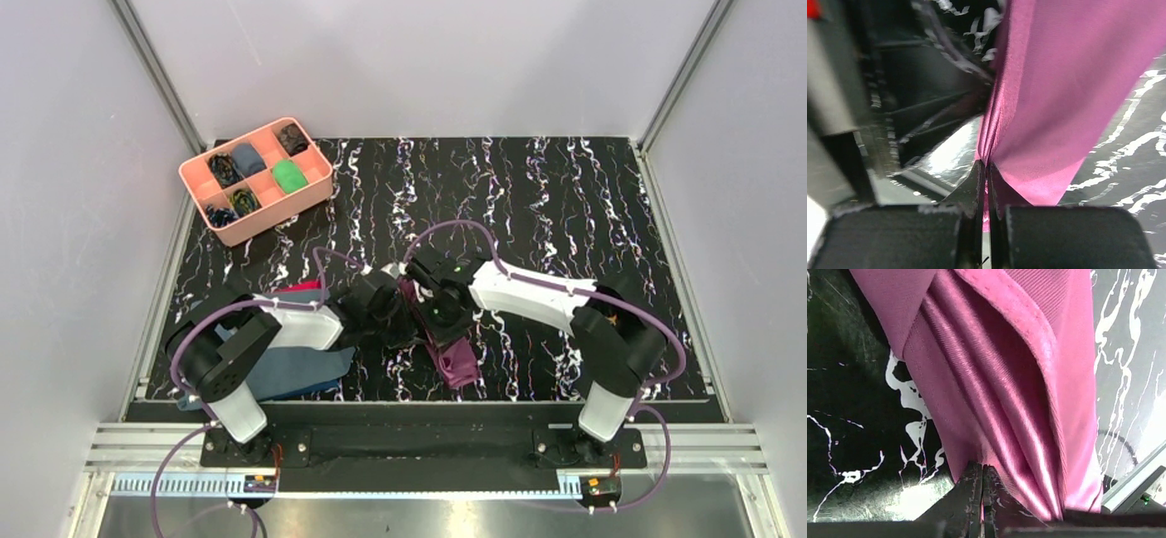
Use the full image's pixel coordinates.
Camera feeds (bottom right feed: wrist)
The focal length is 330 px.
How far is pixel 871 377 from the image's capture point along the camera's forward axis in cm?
10.1

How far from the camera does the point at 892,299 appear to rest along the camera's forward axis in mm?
92

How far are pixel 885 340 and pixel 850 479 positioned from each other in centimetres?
4.8

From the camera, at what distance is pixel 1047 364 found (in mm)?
123

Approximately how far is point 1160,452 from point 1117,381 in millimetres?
259

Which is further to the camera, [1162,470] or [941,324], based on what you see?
[1162,470]

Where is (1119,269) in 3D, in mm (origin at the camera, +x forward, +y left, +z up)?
(181, -72, 73)

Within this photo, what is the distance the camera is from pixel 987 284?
10.4 cm

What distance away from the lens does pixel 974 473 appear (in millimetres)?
126

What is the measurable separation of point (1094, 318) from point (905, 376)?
119mm

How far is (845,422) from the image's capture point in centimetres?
10.0

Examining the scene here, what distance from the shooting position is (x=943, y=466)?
0.454 ft

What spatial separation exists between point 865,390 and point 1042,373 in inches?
2.49

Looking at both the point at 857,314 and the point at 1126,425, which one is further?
the point at 1126,425

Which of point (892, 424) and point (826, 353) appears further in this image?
point (892, 424)

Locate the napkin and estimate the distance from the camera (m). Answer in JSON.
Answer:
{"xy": [1004, 353], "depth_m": 0.116}

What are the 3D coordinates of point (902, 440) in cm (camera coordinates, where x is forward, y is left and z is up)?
(11.8, 3.1, -1.4)

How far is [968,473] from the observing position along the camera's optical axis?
12.7 centimetres
